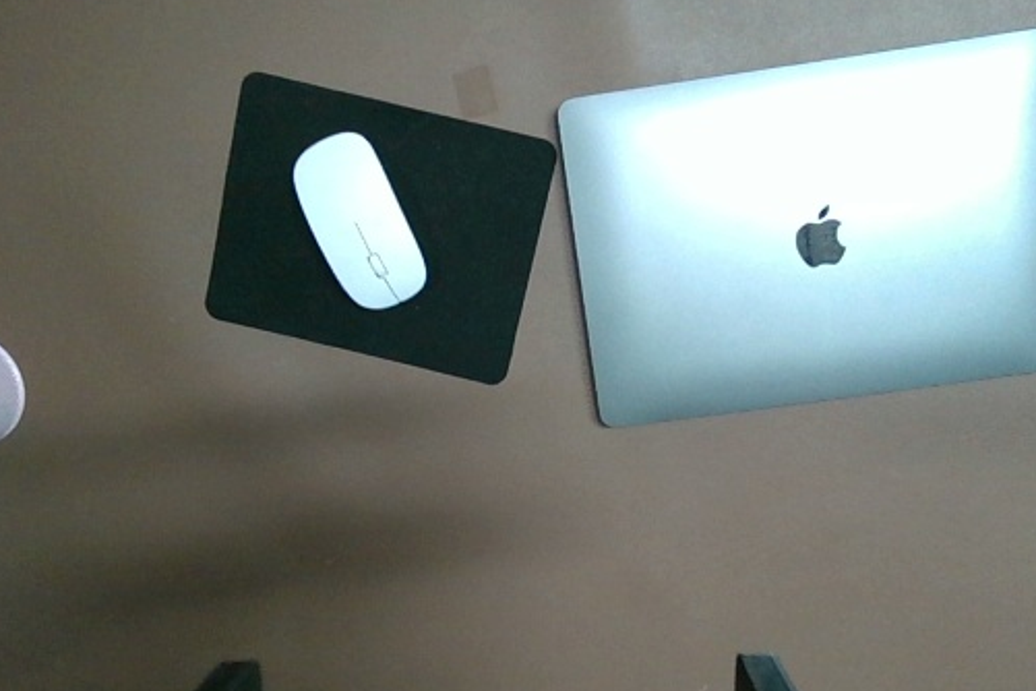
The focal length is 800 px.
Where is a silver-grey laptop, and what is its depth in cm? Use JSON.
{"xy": [830, 228], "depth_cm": 49.9}
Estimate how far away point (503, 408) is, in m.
0.54
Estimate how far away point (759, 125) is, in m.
0.49
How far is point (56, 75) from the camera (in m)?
0.51
